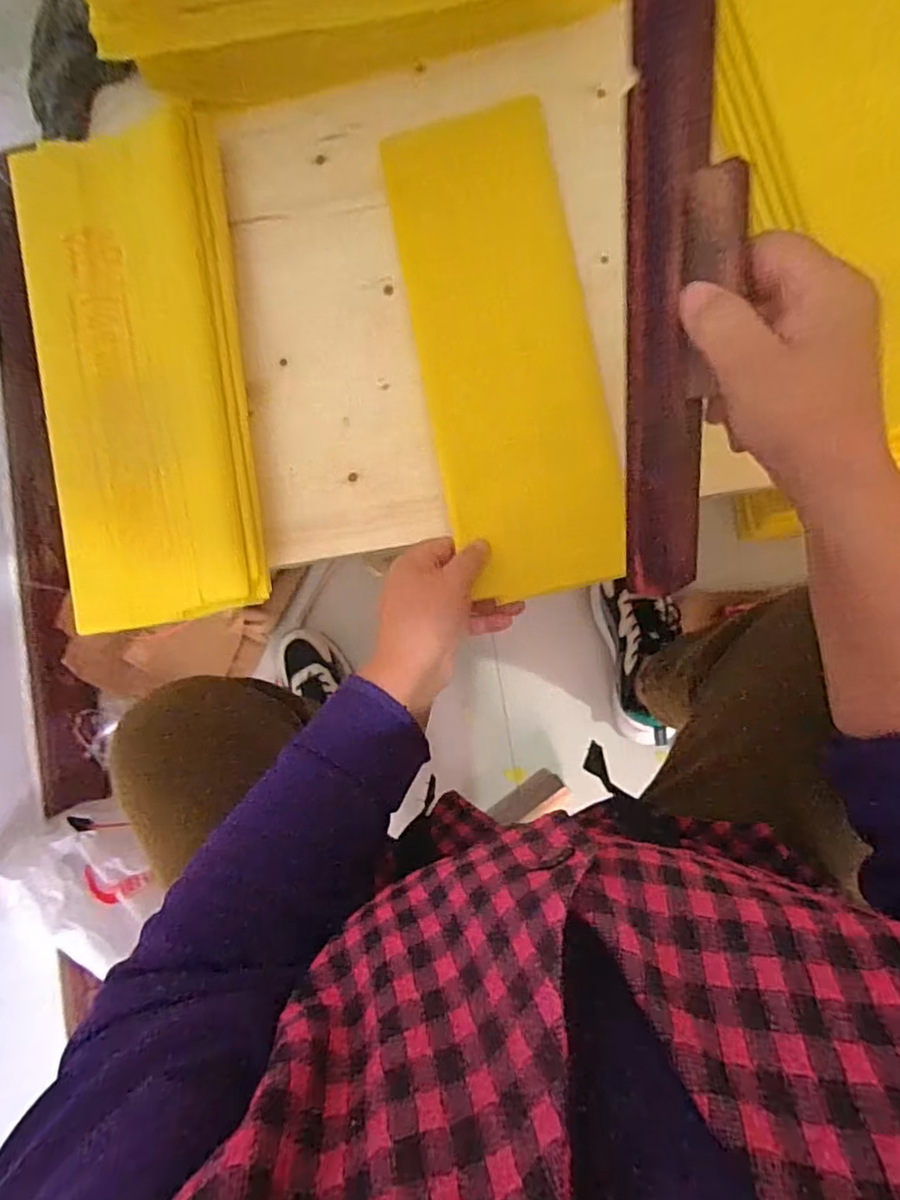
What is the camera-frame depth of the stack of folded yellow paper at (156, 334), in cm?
43.1
